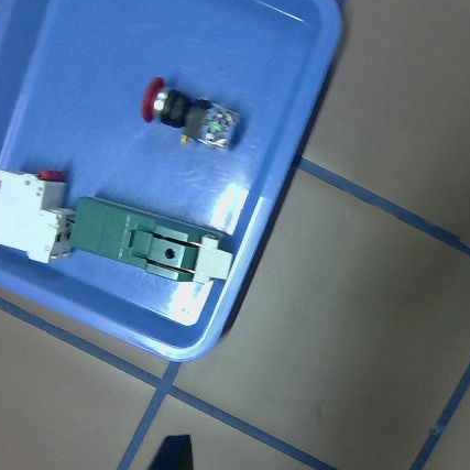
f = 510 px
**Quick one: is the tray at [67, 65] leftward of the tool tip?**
Yes.

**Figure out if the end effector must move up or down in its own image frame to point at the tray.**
up

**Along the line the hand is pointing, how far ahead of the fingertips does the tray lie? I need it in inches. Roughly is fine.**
12

